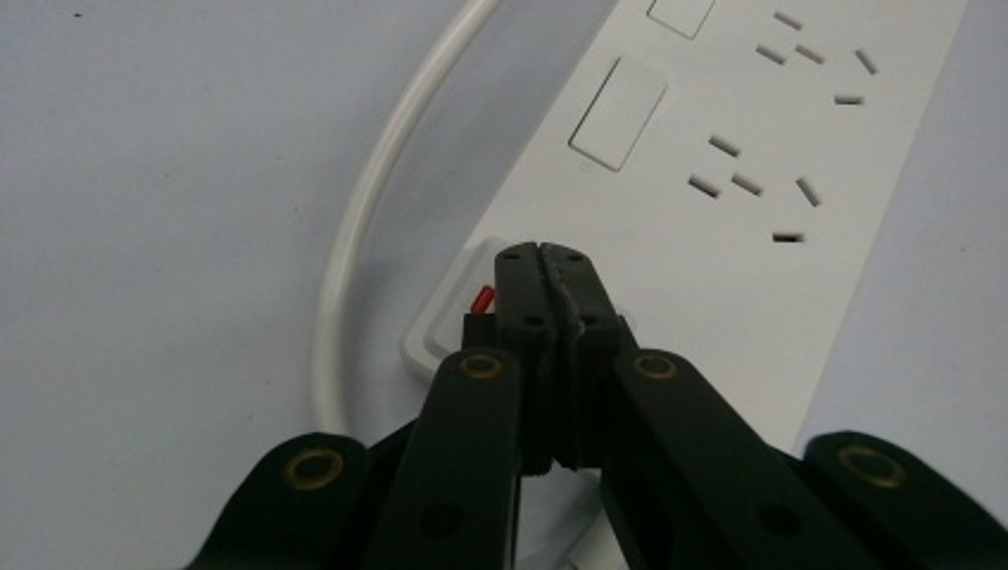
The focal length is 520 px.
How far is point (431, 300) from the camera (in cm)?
11.2
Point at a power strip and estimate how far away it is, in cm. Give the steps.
Position in the image: (709, 167)
Opposite edges: (560, 97), (875, 225)
Size in the image = √((875 - 560)² + (225 - 97)²) = 340 px
Physical size ≈ 8.3 cm
Depth = focal length × physical size / size in the image = 520 × 8.3 / 340 = 12.7 cm
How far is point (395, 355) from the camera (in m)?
0.132
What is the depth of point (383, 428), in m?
0.127
